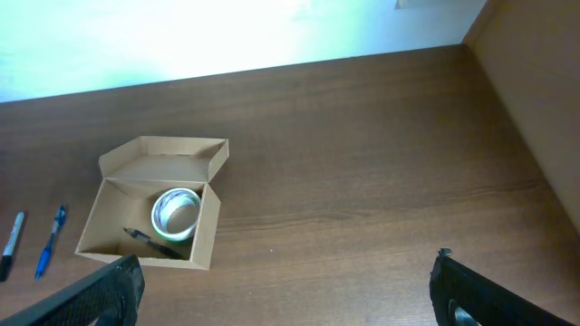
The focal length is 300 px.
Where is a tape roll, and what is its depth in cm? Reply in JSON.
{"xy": [178, 198], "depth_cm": 55.3}
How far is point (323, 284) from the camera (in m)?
0.520
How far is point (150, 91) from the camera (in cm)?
74.2
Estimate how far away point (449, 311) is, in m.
0.084
